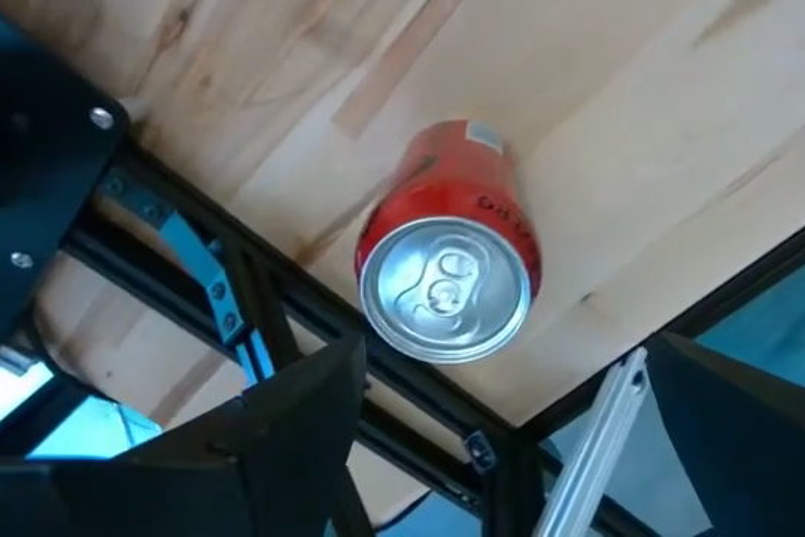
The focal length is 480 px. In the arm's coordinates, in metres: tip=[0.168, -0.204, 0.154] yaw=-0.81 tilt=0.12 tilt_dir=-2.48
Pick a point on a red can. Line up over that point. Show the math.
Red can: at (449, 285)
Spot straight below the gripper: (502, 272)
Gap right in the image ≈ -0.016 m
Gap up in the image ≈ -0.005 m
Image right, in the arm's axes = (cos(yaw), sin(yaw)) = (cos(-0.81), sin(-0.81)) = (0.689, -0.724)
Image up, in the arm's axes = (-sin(yaw), cos(yaw)) = (0.724, 0.689)
Move = gap right × image right + gap up × image up = -0.016 × (0.689, -0.724) + (-0.005) × (0.724, 0.689) = (-0.015, 0.008) m
Target = tip + move = (0.168, -0.204) + (-0.015, 0.008) = (0.153, -0.196) m
Length of the move = √((-0.015)² + 0.008²) = 0.017 m
Already lined up (within 0.02 m)? 0.017 < 0.02, so yes
